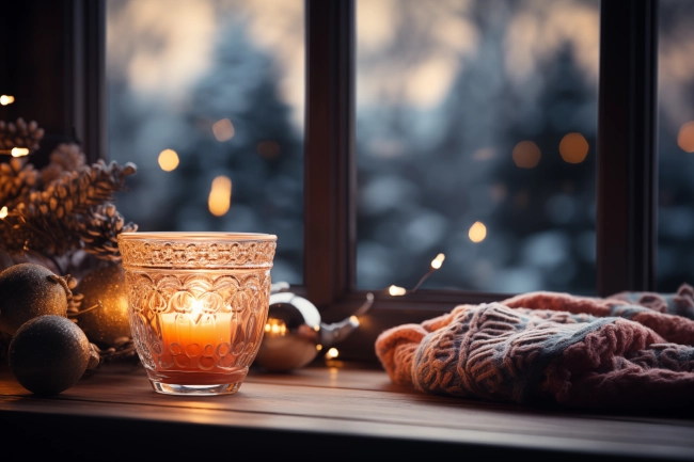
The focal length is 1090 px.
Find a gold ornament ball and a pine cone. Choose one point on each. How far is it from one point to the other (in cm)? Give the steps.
Gold ornament ball: pixel (107, 305), depth ~ 71.9 cm
Pine cone: pixel (104, 232), depth ~ 73.2 cm
Difference across the image ~ 4.9 cm
Depth difference = 73.2 - 71.9 = 1.3 cm
Distance = sqrt(difference across the image**2 + depth difference**2) = sqrt(4.9**2 + 1.3**2) = 5.1 cm
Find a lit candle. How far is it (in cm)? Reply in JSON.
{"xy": [196, 338], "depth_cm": 64.6}
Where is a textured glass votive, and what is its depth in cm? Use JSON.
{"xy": [198, 305], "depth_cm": 64.7}
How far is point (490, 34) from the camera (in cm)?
79.5
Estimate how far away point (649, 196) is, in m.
0.755
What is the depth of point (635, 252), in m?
0.753
